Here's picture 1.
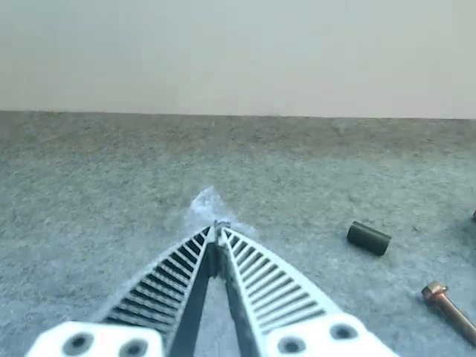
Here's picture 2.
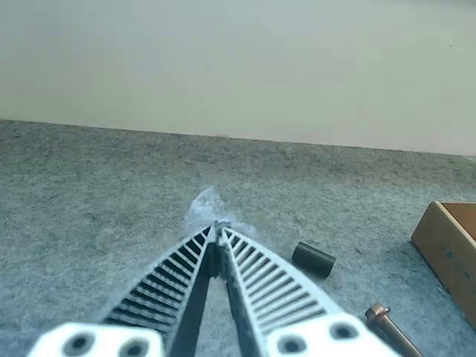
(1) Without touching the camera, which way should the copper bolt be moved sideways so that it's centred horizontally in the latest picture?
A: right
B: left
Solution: B: left
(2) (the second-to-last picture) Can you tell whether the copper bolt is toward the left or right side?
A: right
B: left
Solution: A: right
